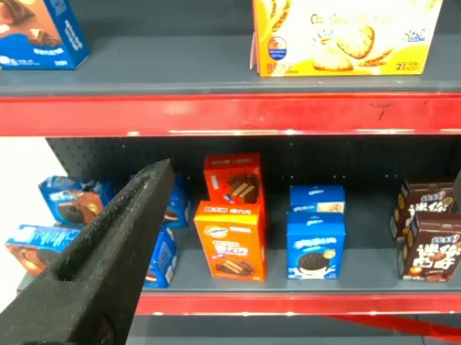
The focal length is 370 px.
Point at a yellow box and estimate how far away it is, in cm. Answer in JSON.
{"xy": [327, 33], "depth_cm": 34.4}
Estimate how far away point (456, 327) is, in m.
1.005
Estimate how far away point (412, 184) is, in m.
0.640
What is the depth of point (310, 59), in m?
0.362
